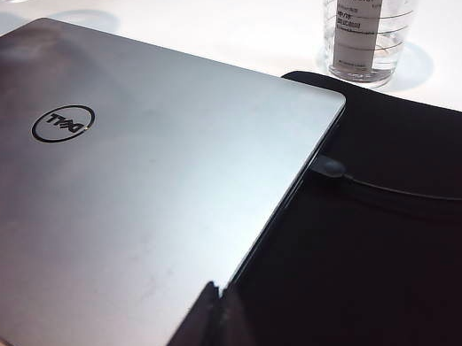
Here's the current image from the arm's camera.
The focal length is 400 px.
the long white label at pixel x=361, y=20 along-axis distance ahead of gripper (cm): 23.2
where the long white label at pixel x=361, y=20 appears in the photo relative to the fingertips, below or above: above
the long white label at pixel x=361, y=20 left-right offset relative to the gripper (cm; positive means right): 7.6
